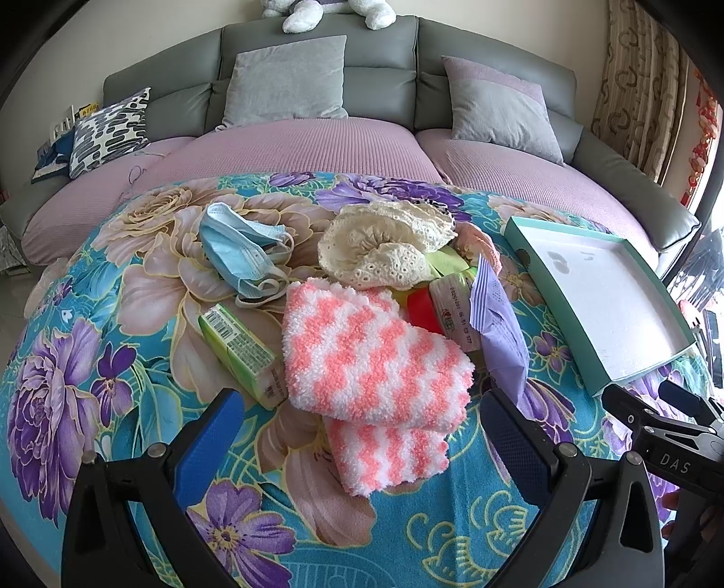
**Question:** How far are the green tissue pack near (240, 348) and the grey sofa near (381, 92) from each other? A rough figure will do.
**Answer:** 98 cm

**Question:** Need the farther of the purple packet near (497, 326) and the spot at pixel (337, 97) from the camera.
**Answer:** the spot at pixel (337, 97)

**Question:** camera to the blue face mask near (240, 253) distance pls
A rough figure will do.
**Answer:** 22 cm

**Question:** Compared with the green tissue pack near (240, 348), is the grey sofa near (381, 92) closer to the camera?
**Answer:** no

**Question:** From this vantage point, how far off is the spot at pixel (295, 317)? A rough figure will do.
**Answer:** 14 cm

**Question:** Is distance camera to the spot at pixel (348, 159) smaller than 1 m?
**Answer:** yes

